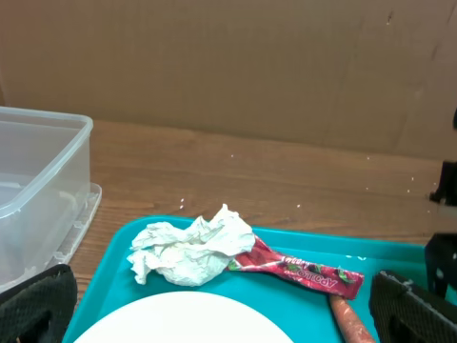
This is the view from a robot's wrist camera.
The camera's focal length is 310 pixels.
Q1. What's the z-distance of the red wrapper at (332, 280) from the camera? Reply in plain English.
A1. Looks like 28.4 cm.

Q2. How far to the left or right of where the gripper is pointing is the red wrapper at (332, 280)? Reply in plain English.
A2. 10.0 cm right.

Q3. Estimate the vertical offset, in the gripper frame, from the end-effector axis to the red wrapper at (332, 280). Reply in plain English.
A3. You'd move 14.2 cm down.

